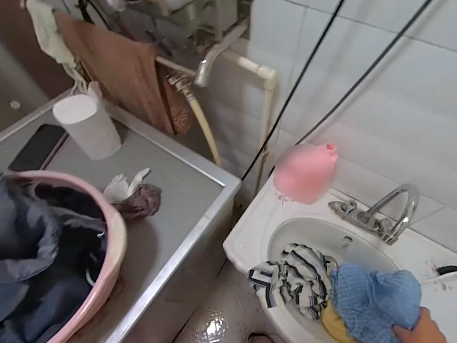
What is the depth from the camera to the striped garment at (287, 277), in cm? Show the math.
Opposite edges: (248, 271), (330, 293)
Real size across the line of sight ≈ 22.7 cm
Apparent size = √((330 − 248)² + (293 − 271)²) = 85 px
Focal length ≈ 230 px
Distance = focal length × real size ÷ apparent size = 230 × 22.7 ÷ 85 = 61.4 cm
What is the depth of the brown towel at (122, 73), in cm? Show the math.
Opposite edges: (57, 11), (176, 135)
Real size across the line of sight ≈ 44.2 cm
Apparent size = √((176 − 57)² + (135 − 11)²) = 172 px
Distance = focal length × real size ÷ apparent size = 230 × 44.2 ÷ 172 = 59.1 cm
